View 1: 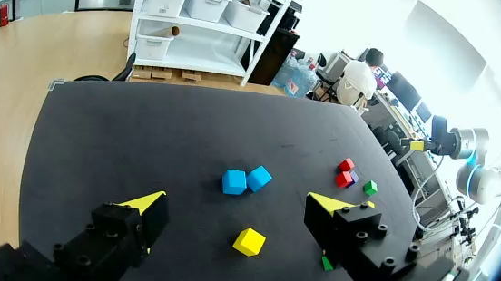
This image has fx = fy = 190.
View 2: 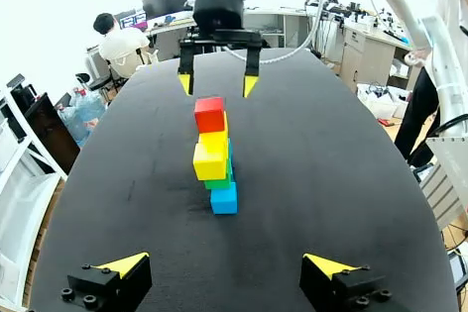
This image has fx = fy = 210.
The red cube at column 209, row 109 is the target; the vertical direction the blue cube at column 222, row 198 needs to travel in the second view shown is up.
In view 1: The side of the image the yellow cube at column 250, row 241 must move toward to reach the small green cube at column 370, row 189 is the right.
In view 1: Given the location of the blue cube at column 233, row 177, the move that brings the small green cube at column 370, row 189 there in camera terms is 15 inches to the left, 4 inches up and 5 inches back.
